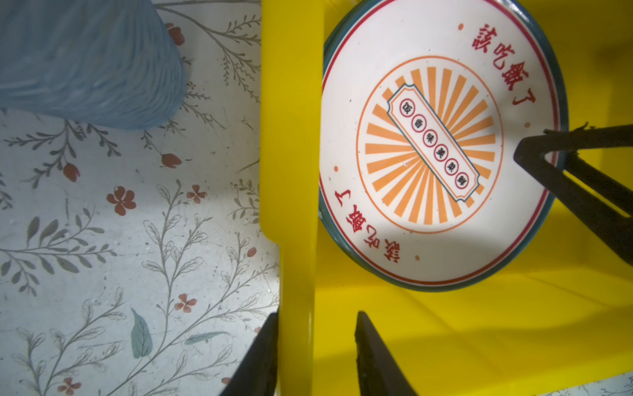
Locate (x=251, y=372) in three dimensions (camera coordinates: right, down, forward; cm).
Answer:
(-1.9, 4.7, 6.4)

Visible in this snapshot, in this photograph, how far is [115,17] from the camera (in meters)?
0.071

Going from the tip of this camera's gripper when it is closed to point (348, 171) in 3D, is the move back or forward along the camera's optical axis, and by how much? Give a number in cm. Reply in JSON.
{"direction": "forward", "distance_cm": 6.2}

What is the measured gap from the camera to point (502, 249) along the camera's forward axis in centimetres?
17.3

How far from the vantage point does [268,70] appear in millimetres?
69

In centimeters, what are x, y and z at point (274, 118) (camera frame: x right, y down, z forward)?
(-1.3, -2.4, 7.0)

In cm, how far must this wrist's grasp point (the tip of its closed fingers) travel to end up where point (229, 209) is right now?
10.4

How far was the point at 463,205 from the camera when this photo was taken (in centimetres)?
18.0

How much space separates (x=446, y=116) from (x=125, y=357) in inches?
11.36

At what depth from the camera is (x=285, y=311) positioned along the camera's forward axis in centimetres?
7.7

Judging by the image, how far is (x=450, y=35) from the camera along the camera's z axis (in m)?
0.158

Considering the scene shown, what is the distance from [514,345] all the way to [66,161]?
29.3 cm

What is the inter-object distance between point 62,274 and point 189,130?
0.391 feet

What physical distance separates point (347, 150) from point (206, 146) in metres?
0.099

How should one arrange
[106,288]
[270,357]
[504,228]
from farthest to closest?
[504,228] → [106,288] → [270,357]

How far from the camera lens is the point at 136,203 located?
150mm

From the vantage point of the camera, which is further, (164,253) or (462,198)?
(462,198)

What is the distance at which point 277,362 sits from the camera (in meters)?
0.082

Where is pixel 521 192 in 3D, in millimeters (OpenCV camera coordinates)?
(163, -4, 177)

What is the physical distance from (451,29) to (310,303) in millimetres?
192

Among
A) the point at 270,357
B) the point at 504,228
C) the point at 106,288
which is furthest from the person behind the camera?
the point at 504,228

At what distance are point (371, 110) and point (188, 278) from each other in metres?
0.175

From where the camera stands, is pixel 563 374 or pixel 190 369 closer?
pixel 563 374

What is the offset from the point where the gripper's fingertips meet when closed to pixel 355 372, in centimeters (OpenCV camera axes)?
(2.0, 3.0, 1.6)

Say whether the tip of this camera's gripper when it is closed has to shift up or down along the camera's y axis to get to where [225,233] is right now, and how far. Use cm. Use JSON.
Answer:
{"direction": "up", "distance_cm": 2.6}

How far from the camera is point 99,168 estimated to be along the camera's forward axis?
14.3cm
